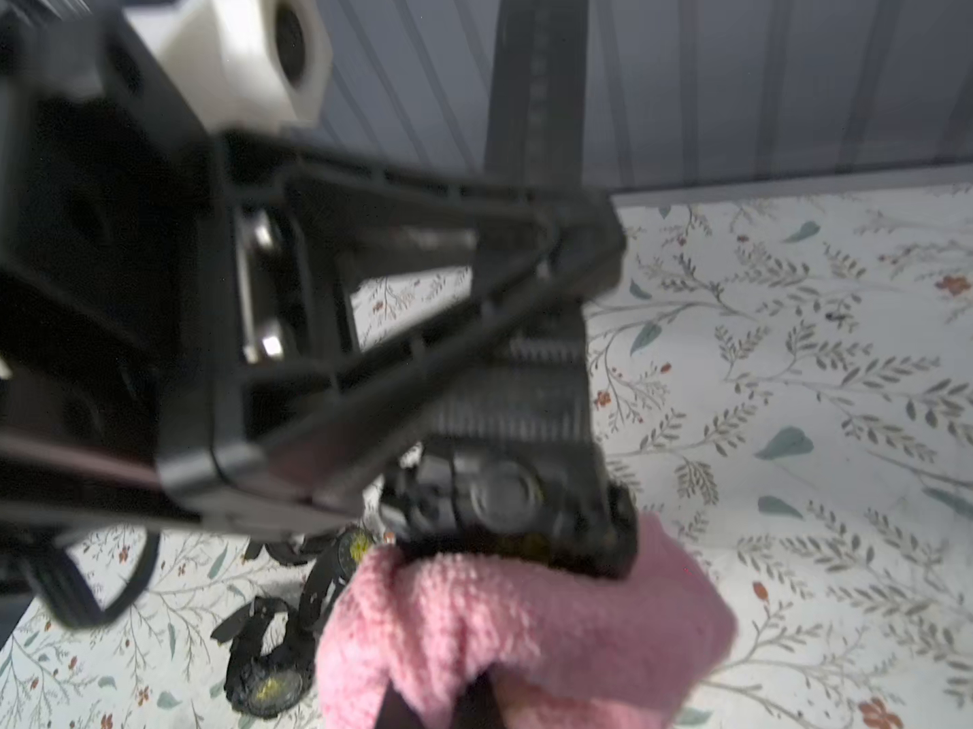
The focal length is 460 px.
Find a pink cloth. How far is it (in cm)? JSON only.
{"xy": [517, 637], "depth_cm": 7.5}
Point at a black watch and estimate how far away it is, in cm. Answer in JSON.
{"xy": [512, 503], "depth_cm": 8.6}
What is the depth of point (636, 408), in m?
0.346
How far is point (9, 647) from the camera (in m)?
0.535
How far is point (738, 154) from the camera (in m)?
0.406
